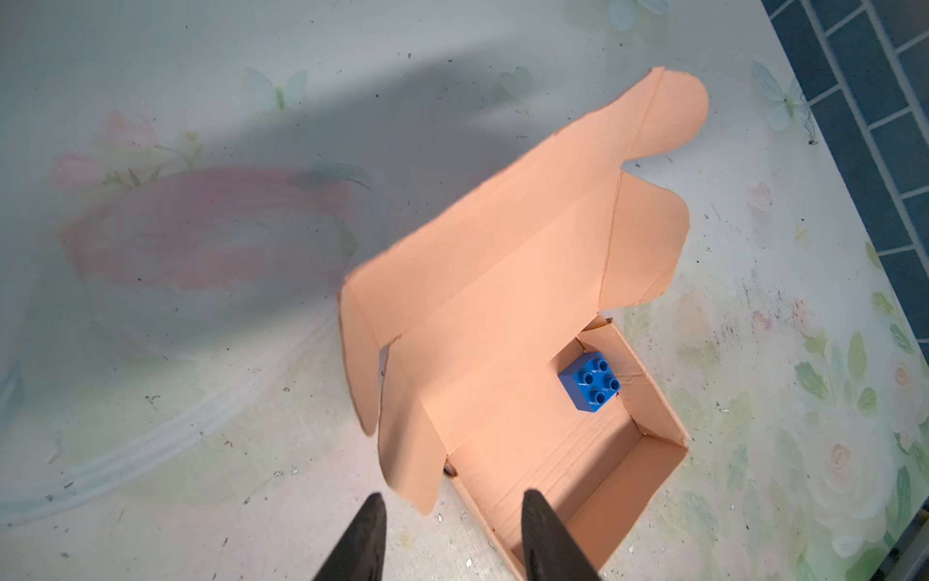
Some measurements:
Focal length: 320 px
- For a 0.83 inches opening, is the small blue brick seen at (588, 380) narrow enough? (Y/N)
- N
- Find the distance between the paper box seen at (479, 301) and the small blue brick seen at (588, 380).
- 5.9 inches
- Which is farther away in this picture, the paper box seen at (479, 301) or the small blue brick seen at (588, 380)?
- the small blue brick
